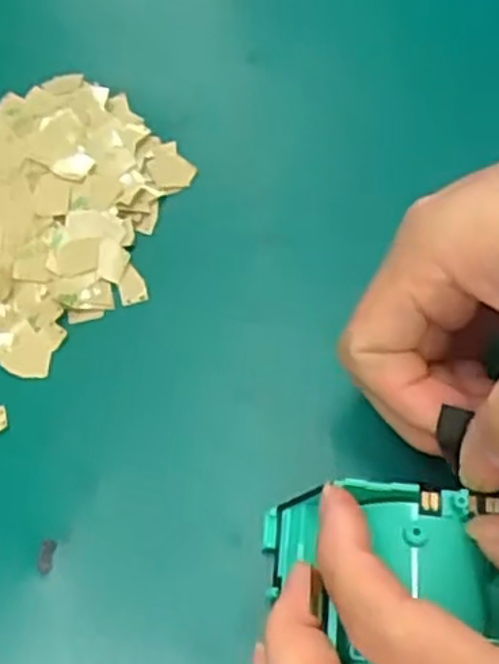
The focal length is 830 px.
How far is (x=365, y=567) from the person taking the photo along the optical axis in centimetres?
20.9

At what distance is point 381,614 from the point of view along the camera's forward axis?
199mm

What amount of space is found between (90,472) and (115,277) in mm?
77

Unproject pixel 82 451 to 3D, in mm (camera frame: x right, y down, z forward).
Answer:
(-59, 42, 288)

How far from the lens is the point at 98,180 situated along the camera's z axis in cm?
32.6

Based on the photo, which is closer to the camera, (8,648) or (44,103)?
(8,648)

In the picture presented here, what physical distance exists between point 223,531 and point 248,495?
0.016m

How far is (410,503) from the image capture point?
0.243 metres

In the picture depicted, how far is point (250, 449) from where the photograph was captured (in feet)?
0.956

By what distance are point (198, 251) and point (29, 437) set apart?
99 mm

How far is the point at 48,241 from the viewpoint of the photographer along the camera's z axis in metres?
0.318

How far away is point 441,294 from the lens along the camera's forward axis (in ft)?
0.772

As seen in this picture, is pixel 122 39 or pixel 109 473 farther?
pixel 122 39

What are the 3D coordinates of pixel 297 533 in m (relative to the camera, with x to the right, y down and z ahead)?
(0.015, 0.062, 0.257)

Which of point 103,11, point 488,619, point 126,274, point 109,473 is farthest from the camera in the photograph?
point 103,11

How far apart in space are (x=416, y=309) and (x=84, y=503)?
12.8 centimetres

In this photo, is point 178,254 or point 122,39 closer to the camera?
point 178,254

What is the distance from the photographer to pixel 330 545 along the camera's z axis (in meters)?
0.216

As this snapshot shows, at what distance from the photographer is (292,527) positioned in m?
0.261

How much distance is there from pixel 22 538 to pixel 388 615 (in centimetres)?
13.4

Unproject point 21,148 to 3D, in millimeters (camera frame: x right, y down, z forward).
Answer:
(-91, -73, 332)

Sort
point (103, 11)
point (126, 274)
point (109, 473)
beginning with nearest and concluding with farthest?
1. point (109, 473)
2. point (126, 274)
3. point (103, 11)

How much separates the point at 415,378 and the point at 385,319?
0.82 inches
